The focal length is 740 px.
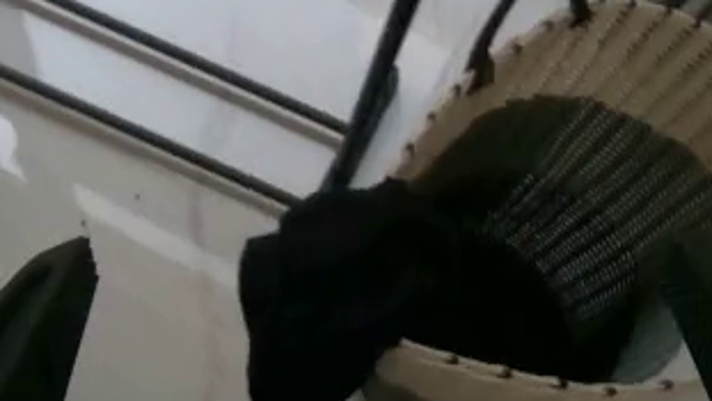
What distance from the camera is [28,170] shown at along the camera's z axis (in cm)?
92.2

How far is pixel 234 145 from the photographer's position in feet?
3.251

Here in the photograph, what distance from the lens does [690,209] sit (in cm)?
90.6

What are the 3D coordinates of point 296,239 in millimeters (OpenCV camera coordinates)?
(-50, 33, 621)

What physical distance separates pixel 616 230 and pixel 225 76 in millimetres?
554

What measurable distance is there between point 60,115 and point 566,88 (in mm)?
630

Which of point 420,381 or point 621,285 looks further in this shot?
point 621,285

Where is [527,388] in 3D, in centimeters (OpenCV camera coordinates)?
(14.4, 15.8, 61.5)

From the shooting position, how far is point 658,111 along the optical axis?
33.72 inches

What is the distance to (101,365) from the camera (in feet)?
2.748

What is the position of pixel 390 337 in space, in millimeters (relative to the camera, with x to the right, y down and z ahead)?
(29, 116, 617)

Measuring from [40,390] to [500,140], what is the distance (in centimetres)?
76.4

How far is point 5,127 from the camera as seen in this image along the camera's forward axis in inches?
37.04

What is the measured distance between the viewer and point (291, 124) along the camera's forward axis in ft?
3.335

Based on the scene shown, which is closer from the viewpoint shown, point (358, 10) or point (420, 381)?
point (420, 381)

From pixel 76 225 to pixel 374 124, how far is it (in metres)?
0.406

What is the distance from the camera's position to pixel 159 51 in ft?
3.333

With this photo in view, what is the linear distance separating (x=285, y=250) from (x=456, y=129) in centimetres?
26.0

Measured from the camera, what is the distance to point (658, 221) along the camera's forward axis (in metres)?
0.938

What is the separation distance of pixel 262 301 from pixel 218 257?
12.66 inches
